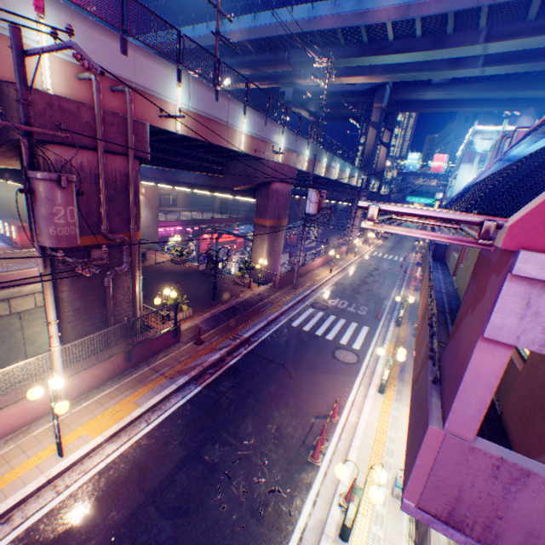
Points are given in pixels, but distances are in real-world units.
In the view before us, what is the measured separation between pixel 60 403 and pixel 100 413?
2.57 meters

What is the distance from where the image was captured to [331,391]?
11320 mm

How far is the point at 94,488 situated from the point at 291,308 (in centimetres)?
1347

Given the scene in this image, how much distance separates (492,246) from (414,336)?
16.1 metres

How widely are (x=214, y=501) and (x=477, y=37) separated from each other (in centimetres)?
4077

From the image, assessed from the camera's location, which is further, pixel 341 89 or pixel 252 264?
pixel 341 89

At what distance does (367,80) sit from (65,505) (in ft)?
157

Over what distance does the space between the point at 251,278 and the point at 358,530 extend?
16.0 meters

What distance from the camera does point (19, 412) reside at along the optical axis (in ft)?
25.3

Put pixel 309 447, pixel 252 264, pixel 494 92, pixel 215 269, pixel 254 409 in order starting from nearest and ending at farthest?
pixel 309 447 → pixel 254 409 → pixel 215 269 → pixel 252 264 → pixel 494 92

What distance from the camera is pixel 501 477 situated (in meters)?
2.55

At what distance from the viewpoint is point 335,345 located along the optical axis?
1484 centimetres

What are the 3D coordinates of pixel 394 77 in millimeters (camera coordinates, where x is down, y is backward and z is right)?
(-25438, -35625, 15976)

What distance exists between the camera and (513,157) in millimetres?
13852

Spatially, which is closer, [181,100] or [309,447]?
[309,447]

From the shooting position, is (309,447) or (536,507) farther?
(309,447)

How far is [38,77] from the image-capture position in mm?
7945

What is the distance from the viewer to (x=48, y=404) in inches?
328

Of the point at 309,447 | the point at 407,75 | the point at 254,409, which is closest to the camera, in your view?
the point at 309,447

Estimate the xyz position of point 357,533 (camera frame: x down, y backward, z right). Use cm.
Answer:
(617, -644, 200)

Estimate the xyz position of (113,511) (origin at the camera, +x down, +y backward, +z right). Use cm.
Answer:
(565, -644, -375)

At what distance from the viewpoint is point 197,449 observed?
8180mm

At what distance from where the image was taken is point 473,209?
191 inches
